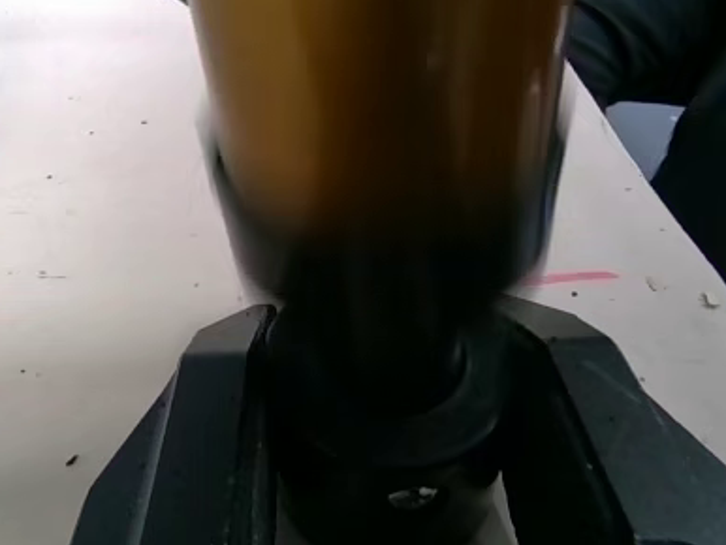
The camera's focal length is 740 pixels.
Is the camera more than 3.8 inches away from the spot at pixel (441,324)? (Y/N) N.
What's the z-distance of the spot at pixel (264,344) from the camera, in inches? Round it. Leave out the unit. 3
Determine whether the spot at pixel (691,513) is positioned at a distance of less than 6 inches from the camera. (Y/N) Y.
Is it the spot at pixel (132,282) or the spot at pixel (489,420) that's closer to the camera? spot at pixel (489,420)
